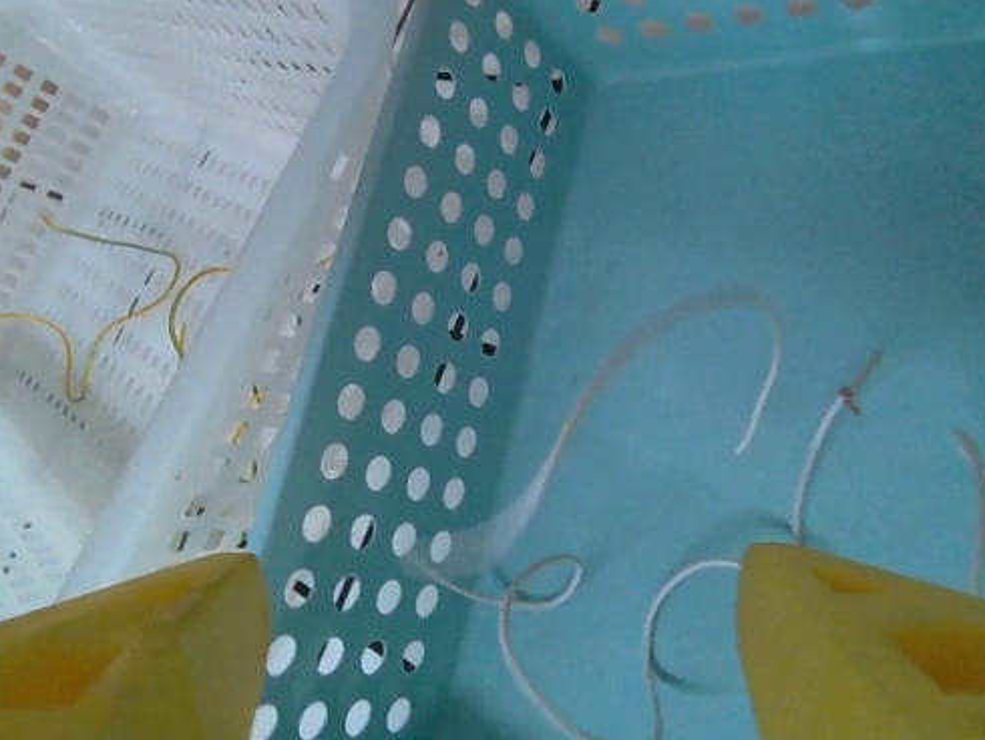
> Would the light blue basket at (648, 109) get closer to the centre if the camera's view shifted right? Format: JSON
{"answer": "yes"}
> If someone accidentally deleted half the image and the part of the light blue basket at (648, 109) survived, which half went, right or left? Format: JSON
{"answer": "left"}
